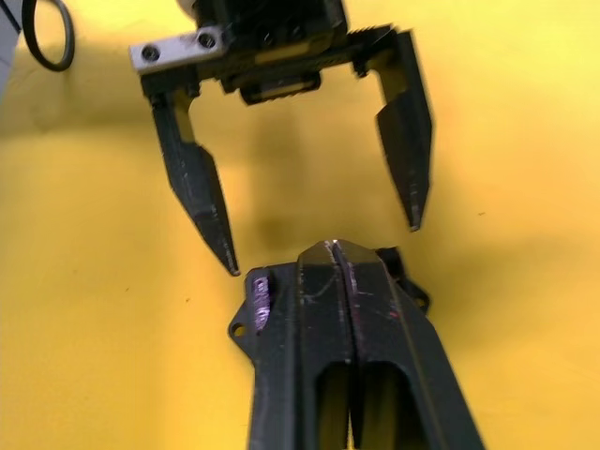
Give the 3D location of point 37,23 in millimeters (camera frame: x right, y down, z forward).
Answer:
(-192, -142, 265)

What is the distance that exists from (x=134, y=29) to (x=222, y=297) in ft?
0.694

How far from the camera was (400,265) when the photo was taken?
14.6 centimetres

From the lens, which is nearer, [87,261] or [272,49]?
[272,49]

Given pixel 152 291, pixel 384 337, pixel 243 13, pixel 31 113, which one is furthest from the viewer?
pixel 31 113

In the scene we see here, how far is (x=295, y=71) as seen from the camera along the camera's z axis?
0.154 metres

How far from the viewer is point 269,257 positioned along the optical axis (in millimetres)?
167

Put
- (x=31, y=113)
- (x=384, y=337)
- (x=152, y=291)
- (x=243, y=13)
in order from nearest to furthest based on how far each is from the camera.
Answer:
(x=384, y=337) < (x=243, y=13) < (x=152, y=291) < (x=31, y=113)

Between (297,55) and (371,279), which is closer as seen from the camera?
(371,279)

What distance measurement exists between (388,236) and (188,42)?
0.112m

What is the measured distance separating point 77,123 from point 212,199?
138 mm

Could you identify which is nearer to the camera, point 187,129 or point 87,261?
point 187,129

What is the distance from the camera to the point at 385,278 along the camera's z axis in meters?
0.073

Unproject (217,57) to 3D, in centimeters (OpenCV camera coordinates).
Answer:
(-3.0, -5.8, 13.0)

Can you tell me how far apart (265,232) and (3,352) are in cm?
12.0

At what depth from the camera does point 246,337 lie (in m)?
0.147

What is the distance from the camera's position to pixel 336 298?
68mm

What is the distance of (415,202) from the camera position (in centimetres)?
13.9

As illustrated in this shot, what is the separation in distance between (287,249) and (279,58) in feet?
0.264

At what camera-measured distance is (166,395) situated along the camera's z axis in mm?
140

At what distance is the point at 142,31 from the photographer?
0.255m

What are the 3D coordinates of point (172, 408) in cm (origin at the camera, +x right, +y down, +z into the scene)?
(-4.9, 7.1, 13.8)

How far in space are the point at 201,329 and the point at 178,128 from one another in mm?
80
